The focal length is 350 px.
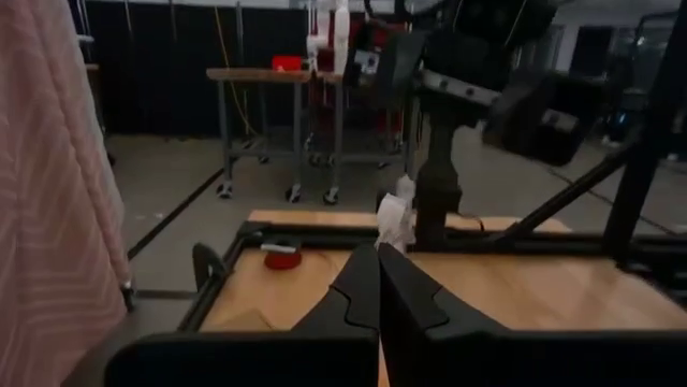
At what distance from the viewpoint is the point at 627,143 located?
603 mm

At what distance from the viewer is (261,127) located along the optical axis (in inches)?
140.97

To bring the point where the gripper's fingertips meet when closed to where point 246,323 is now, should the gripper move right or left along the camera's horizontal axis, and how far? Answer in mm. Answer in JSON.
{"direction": "left", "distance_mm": 124}

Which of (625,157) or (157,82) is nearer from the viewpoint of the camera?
(625,157)

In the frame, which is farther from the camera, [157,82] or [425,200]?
[157,82]

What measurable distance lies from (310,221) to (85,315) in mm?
834

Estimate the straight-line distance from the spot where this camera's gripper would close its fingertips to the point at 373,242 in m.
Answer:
0.560

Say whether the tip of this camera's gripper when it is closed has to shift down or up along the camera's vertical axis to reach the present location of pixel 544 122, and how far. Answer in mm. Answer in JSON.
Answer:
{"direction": "up", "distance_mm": 71}

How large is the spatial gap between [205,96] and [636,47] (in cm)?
545.8

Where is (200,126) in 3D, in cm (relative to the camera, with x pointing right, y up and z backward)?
(-177.4, 85.6, -421.7)

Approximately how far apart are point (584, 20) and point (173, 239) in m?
5.444

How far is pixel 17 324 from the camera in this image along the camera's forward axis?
2.786ft

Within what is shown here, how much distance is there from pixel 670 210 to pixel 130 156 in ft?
16.728

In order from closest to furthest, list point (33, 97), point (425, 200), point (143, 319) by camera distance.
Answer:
point (425, 200), point (33, 97), point (143, 319)

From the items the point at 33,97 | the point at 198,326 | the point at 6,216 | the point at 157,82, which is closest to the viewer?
the point at 198,326

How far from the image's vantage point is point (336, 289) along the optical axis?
0.237ft

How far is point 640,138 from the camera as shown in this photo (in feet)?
1.932

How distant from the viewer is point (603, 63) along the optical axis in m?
4.612

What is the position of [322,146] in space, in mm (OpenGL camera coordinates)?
(-233, 503, -3516)

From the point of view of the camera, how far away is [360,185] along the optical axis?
304.9 centimetres

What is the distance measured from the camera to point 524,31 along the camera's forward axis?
0.823ft

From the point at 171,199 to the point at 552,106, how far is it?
2875 mm

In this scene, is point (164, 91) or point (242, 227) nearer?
point (242, 227)

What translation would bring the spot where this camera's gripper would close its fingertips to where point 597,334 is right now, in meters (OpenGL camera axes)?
(0.016, 0.005, 0.074)

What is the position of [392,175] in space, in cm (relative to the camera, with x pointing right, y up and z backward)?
(44.9, 20.0, -334.9)

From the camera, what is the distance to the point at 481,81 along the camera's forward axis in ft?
0.843

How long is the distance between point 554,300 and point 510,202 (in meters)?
2.570
